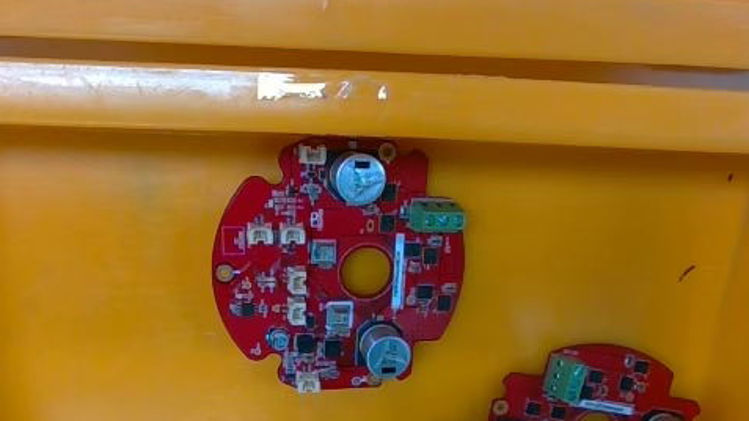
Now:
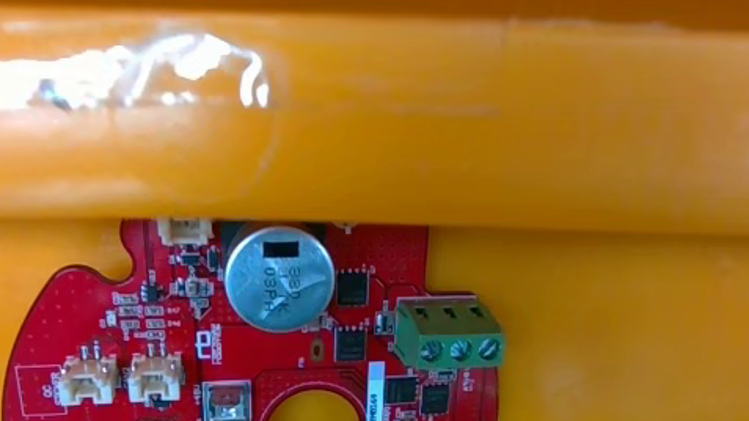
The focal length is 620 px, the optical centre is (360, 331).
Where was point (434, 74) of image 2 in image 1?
[434, 87]
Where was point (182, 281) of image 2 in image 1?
[306, 185]
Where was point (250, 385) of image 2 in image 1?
[336, 243]
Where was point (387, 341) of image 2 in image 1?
[405, 222]
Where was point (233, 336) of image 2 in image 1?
[328, 216]
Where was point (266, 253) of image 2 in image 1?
[355, 166]
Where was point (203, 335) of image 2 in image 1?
[314, 214]
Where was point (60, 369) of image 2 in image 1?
[243, 229]
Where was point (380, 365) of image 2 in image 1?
[402, 235]
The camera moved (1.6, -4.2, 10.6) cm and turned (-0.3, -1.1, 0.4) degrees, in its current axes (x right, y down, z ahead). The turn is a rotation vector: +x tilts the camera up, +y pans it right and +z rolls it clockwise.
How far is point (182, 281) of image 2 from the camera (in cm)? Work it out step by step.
Same point in image 1: (306, 185)
Lens distortion: small
With the camera's turn undone = (306, 185) rotated by (0.3, 1.1, -0.4) degrees = (317, 182)
Parallax in x = 317 − 182 = 135 px
Pixels from centre = 317 − 360 = -43 px
Depth = (focal length × move right − pixels from centre × move ahead) ÷ parallax = (620 × 1.6 − (-43) × 10.6) ÷ 135 = (992 − (-455.8)) ÷ 135 = 1447.8 ÷ 135 = 10.7 cm
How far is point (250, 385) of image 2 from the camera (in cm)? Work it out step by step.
Same point in image 1: (336, 243)
Lens distortion: small
With the camera's turn undone = (336, 243) rotated by (0.3, 1.1, -0.4) degrees = (347, 240)
Parallax in y = 240 − 385 = -145 px
Pixels from centre = 240 − 331 = -91 px
Depth = (focal length × move down − pixels from centre × move ahead) ÷ parallax = (620 × (-4.2) − (-91) × 10.6) ÷ (-145) = (-2604 − (-964.6)) ÷ (-145) = -1639.4 ÷ (-145) = 11.3 cm
